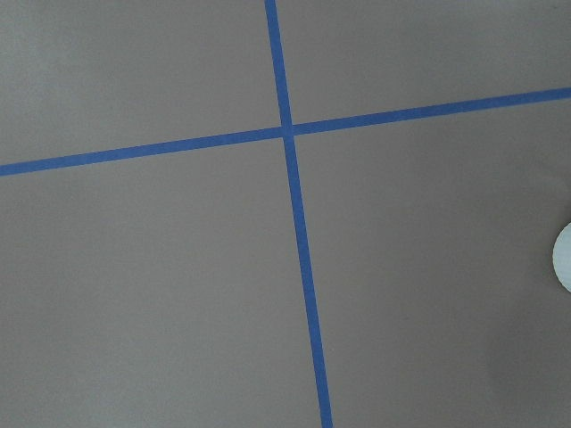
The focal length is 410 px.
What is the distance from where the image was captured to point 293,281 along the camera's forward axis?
0.38m

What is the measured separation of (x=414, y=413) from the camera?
0.38 metres

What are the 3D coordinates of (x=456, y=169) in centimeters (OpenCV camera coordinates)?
(15.5, -4.3, 37.8)

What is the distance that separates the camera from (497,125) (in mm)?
378

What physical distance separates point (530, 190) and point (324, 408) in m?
0.27

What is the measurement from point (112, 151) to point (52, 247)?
10.6cm

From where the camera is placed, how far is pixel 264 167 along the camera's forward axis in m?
0.38

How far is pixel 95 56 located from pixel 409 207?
322mm

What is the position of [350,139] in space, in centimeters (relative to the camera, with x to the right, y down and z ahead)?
(5.9, -7.1, 38.0)

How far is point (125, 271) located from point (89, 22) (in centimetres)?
23.5

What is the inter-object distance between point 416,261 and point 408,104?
0.14 m

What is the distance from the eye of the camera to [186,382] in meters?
0.38

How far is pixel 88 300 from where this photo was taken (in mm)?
383

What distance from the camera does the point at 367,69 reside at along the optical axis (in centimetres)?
38.1

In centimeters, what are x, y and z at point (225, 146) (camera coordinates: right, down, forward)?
(-5.6, -6.4, 38.2)

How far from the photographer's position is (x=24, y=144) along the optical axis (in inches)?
15.20

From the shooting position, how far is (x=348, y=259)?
37.9cm

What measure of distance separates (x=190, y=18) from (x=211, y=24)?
0.02 metres
